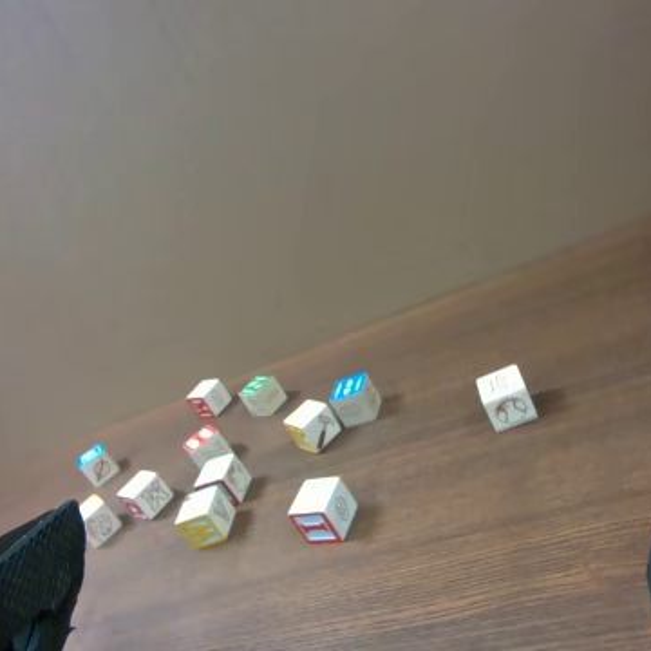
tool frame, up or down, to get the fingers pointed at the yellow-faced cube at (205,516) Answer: down
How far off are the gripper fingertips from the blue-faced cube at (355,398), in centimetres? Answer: 38.0 centimetres
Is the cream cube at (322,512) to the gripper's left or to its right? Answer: left
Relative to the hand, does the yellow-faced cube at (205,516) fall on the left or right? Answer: left
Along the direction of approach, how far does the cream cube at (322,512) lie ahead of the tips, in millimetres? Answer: 211 millimetres
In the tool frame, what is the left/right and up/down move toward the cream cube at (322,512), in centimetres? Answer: left by 2.9 centimetres, down by 18.7 centimetres
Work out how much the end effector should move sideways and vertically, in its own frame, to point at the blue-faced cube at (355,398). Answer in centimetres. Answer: left by 1.2 centimetres, down by 18.0 centimetres
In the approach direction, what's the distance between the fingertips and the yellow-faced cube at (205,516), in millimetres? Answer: 255 millimetres
